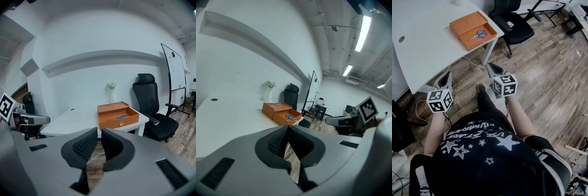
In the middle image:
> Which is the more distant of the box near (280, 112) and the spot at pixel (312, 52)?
the spot at pixel (312, 52)
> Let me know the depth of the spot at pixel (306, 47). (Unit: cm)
117.6 centimetres
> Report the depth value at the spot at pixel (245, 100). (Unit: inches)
20.6 inches
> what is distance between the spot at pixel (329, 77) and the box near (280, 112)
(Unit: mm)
5716 millimetres
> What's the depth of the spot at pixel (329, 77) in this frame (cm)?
470.8 centimetres
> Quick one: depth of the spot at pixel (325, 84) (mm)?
4843 millimetres
